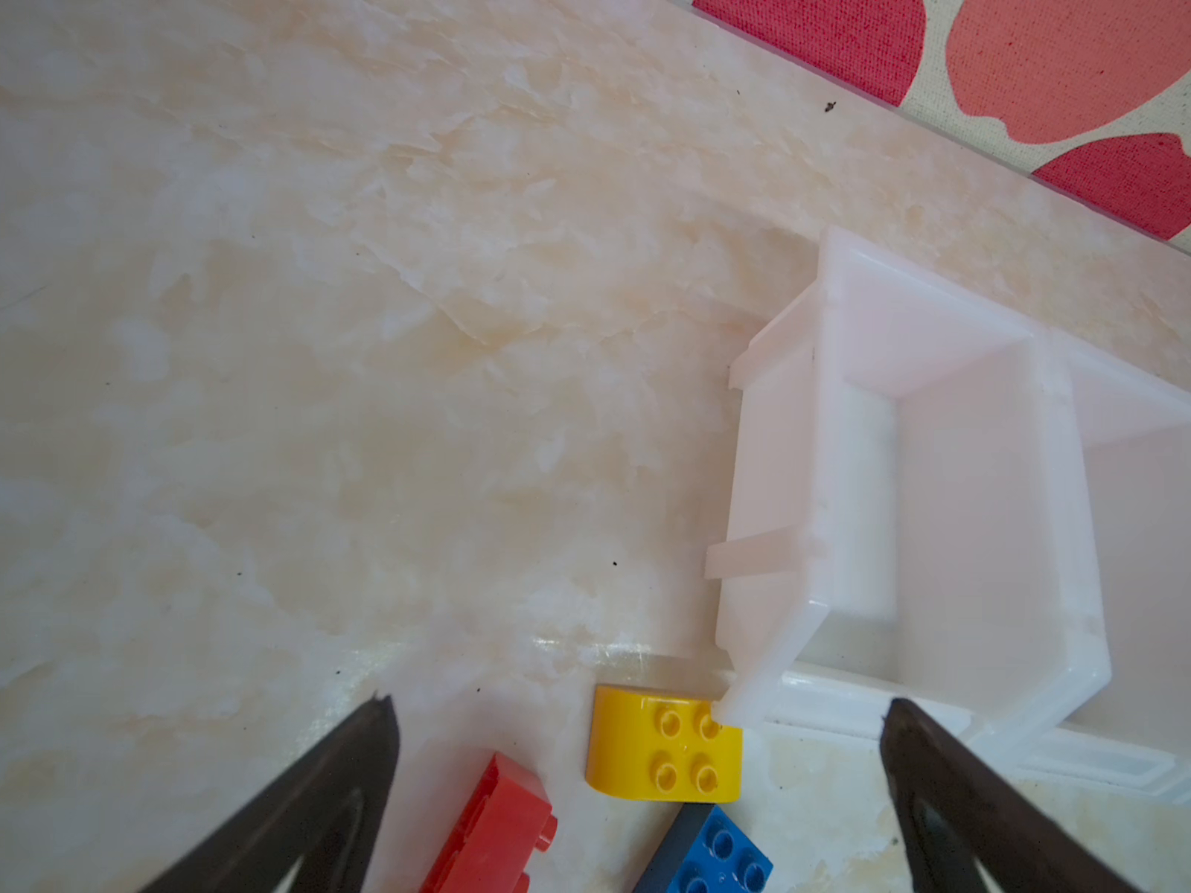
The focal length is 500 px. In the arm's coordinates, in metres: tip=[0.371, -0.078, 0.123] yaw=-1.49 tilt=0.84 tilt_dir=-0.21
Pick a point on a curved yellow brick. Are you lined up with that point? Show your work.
Curved yellow brick: pixel (660, 751)
Going straight down, the gripper lands at: (546, 671)
Error right in the image ≈ 0.041 m
Error up in the image ≈ -0.025 m
Image right, in the arm's axes = (cos(yaw), sin(yaw)) = (cos(-1.49), sin(-1.49)) = (0.081, -0.997)
Image up, in the arm's axes = (-sin(yaw), cos(yaw)) = (0.997, 0.081)
Move = error right × image right + error up × image up = 0.041 × (0.081, -0.997) + (-0.025) × (0.997, 0.081) = (-0.022, -0.043) m
Target = tip + move = (0.371, -0.078) + (-0.022, -0.043) = (0.349, -0.121) m
Length of the move = √((-0.022)² + (-0.043)²) = 0.048 m
Lined up (within 0.02 m)? 0.048 ≥ 0.02, so no
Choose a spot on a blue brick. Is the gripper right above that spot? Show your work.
Blue brick: pixel (705, 860)
Going straight down, the gripper lands at: (546, 671)
Error right in the image ≈ 0.057 m
Error up in the image ≈ -0.059 m
Image right, in the arm's axes = (cos(yaw), sin(yaw)) = (cos(-1.49), sin(-1.49)) = (0.081, -0.997)
Image up, in the arm's axes = (-sin(yaw), cos(yaw)) = (0.997, 0.081)
Move = error right × image right + error up × image up = 0.057 × (0.081, -0.997) + (-0.059) × (0.997, 0.081) = (-0.054, -0.062) m
Target = tip + move = (0.371, -0.078) + (-0.054, -0.062) = (0.317, -0.140) m
Length of the move = √((-0.054)² + (-0.062)²) = 0.082 m
Lined up (within 0.02 m)? 0.082 ≥ 0.02, so no
